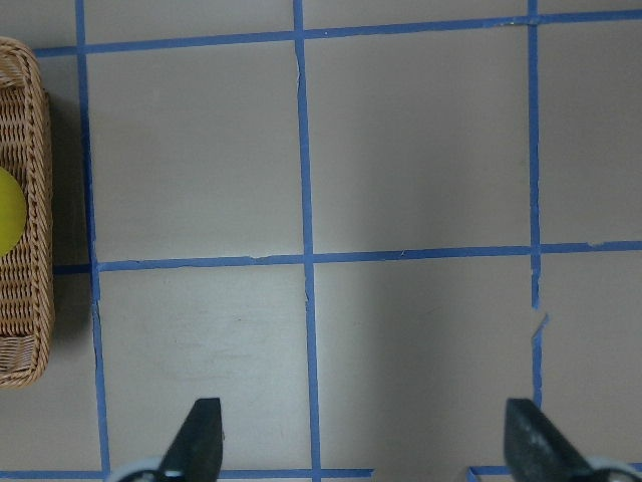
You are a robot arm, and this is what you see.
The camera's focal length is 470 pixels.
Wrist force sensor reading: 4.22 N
Q: how far the surface at column 341, row 286 from the surface at column 395, row 413
Round it. Spell it out.
A: fifteen centimetres
Q: The surface at column 227, row 185 — depth? Round it. Spell it out.
A: fifty centimetres
Q: Measure how far the surface at column 336, row 214 and the tape at column 8, row 211 are from each other. Round it. Spell it out.
A: thirty-four centimetres
Q: Tell me if the surface at column 512, row 416 is farther away than the tape at column 8, row 211. (yes/no)
A: no
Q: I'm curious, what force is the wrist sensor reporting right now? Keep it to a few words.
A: 4.22 N
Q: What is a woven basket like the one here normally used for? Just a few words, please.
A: Holding or carrying things
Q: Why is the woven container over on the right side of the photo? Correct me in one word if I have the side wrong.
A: Left
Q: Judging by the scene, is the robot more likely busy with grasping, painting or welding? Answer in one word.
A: Grasping
